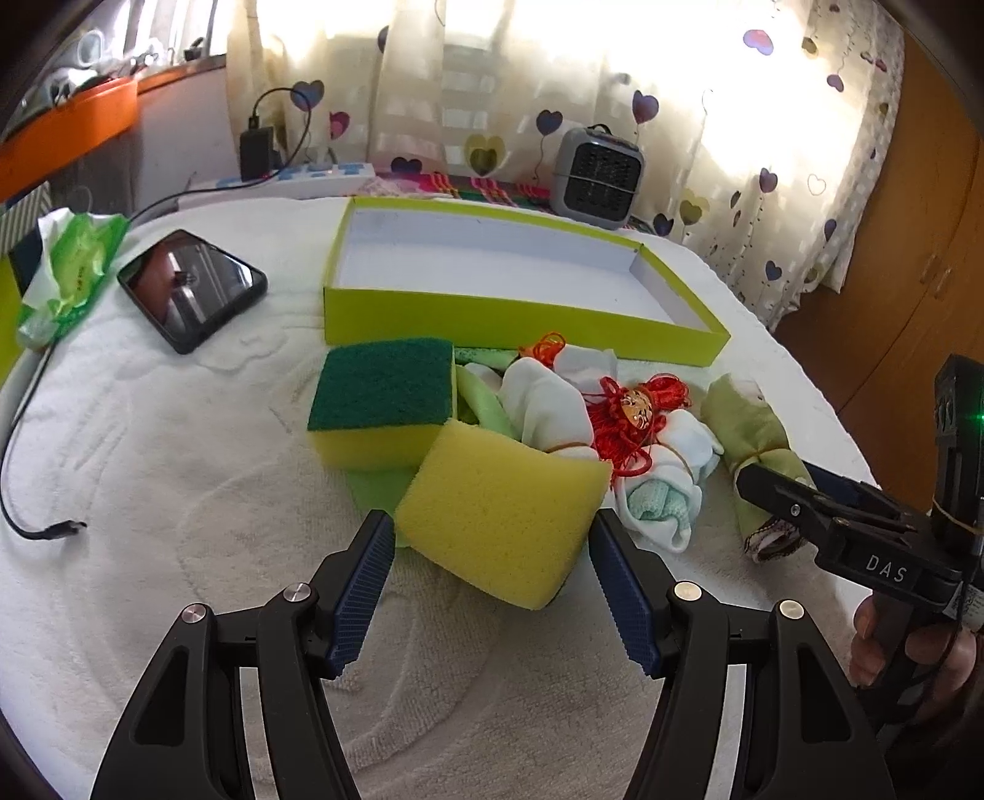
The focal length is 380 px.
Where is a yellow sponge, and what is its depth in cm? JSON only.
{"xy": [493, 509], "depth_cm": 11.0}
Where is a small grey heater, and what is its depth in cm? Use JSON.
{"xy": [599, 168], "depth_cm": 38.9}
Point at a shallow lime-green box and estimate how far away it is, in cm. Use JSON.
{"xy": [466, 273], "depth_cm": 25.6}
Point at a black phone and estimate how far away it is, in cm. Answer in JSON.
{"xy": [186, 284], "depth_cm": 18.1}
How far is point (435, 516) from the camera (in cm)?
11.3
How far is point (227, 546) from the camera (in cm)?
11.3
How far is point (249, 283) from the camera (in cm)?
19.2
